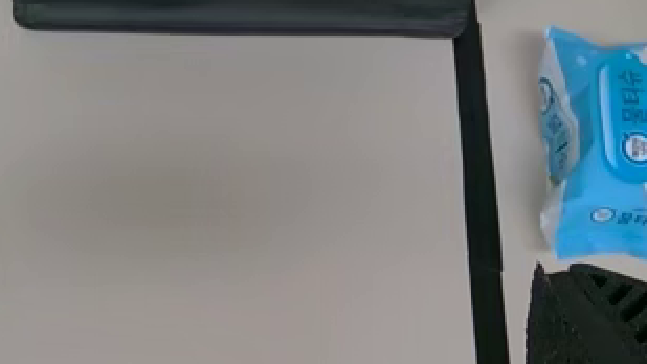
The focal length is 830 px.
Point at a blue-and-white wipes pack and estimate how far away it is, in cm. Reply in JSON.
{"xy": [627, 195], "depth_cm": 44.0}
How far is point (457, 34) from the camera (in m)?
0.541
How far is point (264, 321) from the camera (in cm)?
45.9
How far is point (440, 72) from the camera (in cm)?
53.3
